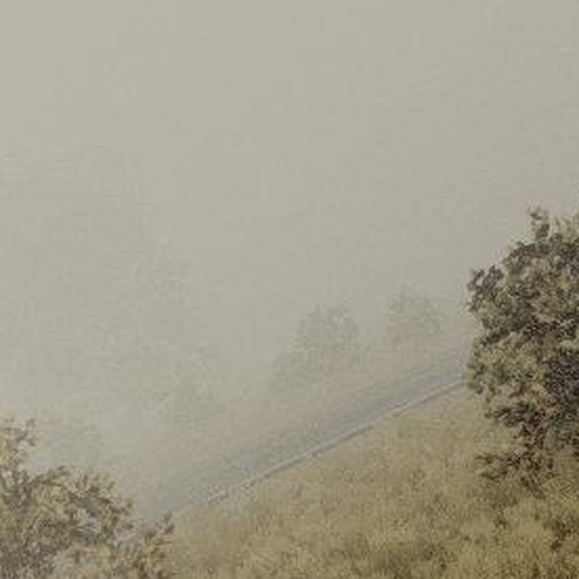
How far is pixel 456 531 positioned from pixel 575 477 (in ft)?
5.24

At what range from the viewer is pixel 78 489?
322 inches

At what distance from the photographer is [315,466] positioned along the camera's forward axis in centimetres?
1223

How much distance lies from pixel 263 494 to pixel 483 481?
16.5 ft

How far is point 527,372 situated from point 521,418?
1.75ft

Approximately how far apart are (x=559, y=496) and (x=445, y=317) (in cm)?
3249

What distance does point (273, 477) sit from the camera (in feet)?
48.8

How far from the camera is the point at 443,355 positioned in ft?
72.9

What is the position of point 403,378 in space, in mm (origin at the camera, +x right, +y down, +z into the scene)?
(3568, 2861, 20413)

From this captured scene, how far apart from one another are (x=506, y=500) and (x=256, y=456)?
10063 mm

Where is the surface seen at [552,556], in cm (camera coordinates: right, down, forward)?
(240, 243, 555)

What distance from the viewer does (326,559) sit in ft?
26.7

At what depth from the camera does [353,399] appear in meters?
20.4

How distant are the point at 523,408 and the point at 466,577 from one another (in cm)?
266
